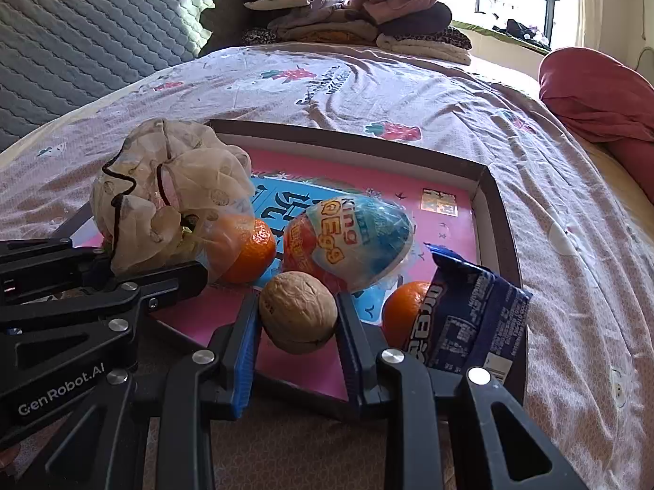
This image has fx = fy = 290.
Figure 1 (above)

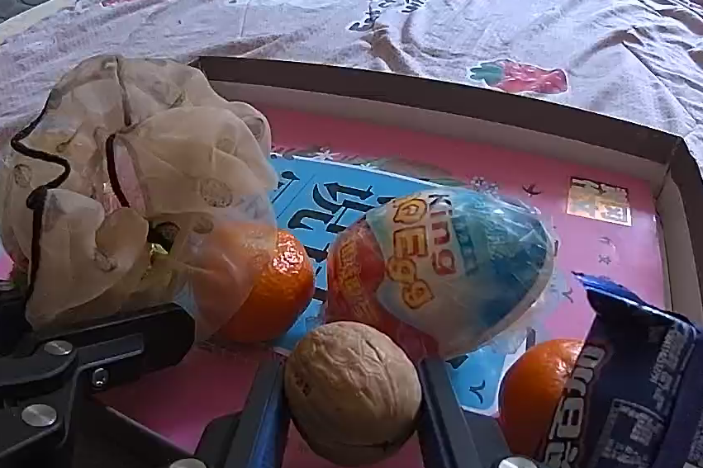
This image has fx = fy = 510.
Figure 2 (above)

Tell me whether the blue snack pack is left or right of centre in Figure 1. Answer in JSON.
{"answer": "right"}
